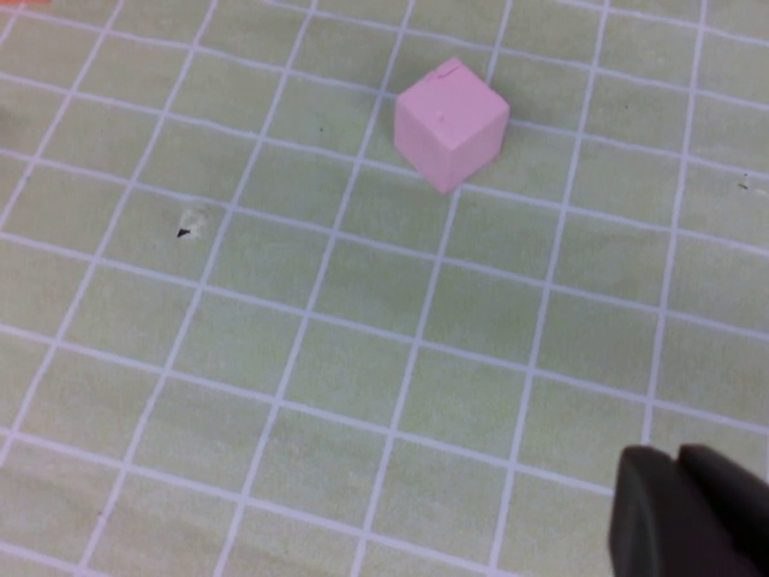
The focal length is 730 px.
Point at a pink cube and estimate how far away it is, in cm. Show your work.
Location: (452, 119)
Endpoints: (411, 162), (487, 85)
Apparent size = √((487 − 411)² + (162 − 85)²) = 108 px
True size ≈ 4.8 cm
Distance = focal length × true size ÷ apparent size = 730 × 4.8 ÷ 108 = 32.4 cm
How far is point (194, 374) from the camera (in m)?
0.305
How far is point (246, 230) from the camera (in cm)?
33.0
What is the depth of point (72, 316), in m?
0.314
